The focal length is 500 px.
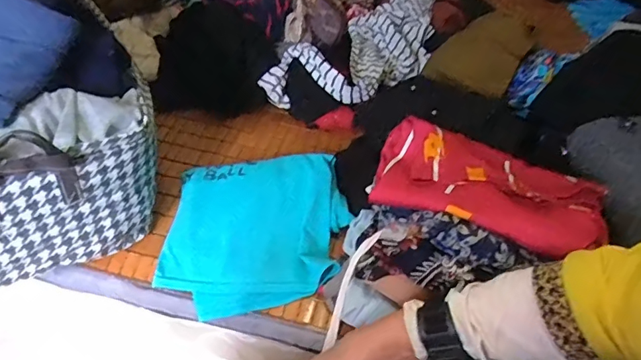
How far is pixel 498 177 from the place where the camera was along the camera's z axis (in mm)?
583

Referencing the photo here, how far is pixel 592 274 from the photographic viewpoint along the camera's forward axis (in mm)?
406

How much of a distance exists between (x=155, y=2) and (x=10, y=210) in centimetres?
54.7

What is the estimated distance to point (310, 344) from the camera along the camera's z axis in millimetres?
657

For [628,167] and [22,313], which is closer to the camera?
[628,167]

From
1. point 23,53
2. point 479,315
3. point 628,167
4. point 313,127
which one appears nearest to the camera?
point 479,315

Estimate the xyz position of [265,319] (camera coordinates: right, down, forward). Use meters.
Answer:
(-0.071, 0.183, 0.653)

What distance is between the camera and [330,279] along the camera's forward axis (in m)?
0.65

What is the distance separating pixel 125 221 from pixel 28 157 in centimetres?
16.6

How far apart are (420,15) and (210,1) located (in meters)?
0.42

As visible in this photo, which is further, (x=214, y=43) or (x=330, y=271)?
(x=214, y=43)

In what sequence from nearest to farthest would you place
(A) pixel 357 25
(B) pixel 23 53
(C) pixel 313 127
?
(B) pixel 23 53
(C) pixel 313 127
(A) pixel 357 25

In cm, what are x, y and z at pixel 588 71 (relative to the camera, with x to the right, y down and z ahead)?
(46.1, -18.6, 86.2)

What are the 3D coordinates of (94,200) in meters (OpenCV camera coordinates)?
(-0.272, 0.025, 0.603)

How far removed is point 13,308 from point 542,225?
102.9 cm

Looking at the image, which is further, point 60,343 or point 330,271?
point 60,343

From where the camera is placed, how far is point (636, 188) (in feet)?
2.02

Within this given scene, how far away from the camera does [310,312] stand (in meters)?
0.67

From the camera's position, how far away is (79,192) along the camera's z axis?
0.58m

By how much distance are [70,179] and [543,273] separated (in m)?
0.50

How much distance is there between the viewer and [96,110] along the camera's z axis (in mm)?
567

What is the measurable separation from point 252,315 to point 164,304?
5.12 inches

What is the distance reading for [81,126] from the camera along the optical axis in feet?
1.84
